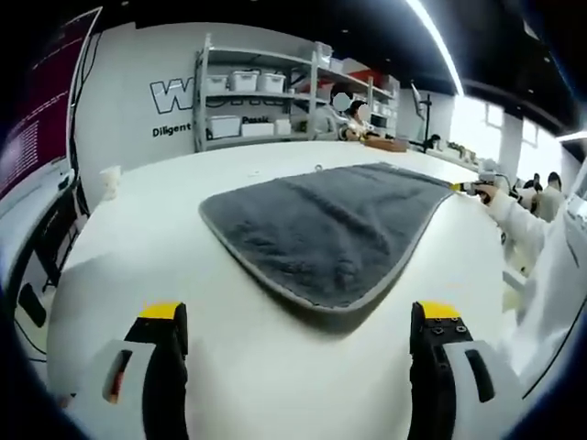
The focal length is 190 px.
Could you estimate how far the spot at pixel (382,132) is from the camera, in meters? 4.245 m
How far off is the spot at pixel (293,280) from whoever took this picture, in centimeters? 18.0 cm
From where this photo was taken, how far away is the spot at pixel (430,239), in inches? 10.1 in
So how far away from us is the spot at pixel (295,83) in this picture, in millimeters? 2686 mm
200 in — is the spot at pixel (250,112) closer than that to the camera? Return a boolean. true
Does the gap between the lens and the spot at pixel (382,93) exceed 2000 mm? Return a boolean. true
